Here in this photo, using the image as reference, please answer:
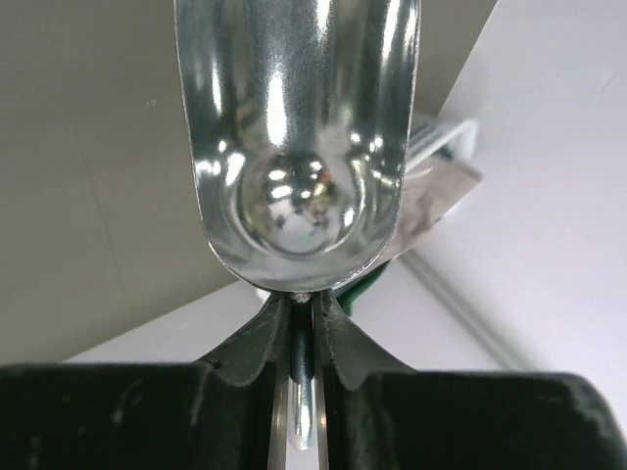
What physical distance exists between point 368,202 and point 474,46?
55.2 cm

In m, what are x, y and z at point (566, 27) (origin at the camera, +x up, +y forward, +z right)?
(0.254, 0.458, 0.306)

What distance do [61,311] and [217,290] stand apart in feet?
0.73

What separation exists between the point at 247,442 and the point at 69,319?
1.560ft

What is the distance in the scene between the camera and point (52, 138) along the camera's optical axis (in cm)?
28.5

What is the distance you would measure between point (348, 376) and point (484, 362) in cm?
71.1

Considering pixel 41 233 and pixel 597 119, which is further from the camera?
pixel 597 119

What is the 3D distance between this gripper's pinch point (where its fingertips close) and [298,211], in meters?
0.05

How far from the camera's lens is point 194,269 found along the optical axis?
0.52 m

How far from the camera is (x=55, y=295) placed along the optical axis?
39.9 centimetres

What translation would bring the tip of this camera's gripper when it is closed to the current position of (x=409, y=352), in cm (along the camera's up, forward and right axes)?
(-17.7, 51.1, 16.8)

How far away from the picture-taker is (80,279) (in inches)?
15.98

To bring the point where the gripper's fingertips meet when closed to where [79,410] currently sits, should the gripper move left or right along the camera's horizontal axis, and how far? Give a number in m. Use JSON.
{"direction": "left", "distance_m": 0.016}

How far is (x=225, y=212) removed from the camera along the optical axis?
10.9 centimetres

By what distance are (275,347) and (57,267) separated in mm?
379

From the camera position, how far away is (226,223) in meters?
0.11

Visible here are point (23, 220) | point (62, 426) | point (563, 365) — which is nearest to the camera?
point (62, 426)

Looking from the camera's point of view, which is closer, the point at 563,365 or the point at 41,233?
the point at 41,233

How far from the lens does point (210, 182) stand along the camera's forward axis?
108 millimetres

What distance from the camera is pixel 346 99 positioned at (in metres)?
0.10

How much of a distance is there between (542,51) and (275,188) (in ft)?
1.76

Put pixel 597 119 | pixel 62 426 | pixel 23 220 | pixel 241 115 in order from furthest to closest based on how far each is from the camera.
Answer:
pixel 597 119 > pixel 23 220 > pixel 241 115 > pixel 62 426

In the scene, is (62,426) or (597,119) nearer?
(62,426)

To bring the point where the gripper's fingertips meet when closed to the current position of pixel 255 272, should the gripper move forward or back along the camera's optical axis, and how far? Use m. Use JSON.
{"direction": "back", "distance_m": 0.034}

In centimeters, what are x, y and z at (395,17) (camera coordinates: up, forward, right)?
(5.5, 9.4, 2.0)

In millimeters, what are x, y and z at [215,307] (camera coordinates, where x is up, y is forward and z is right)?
(-113, 620, -159)

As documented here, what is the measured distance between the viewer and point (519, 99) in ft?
1.73
